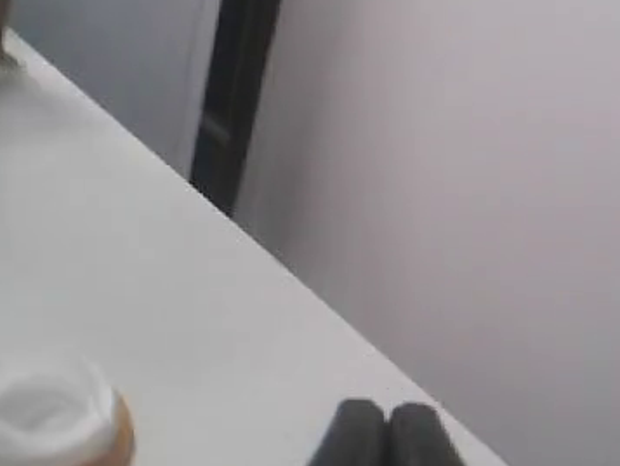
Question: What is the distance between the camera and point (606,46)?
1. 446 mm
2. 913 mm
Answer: 2

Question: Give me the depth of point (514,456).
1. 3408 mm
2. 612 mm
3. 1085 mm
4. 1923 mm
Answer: 3

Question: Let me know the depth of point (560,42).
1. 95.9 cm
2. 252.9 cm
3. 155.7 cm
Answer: 1

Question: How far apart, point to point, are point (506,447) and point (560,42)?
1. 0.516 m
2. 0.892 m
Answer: 1

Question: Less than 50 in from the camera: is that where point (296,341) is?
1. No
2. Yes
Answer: 2

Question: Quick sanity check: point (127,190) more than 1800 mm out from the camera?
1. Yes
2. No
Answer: 2

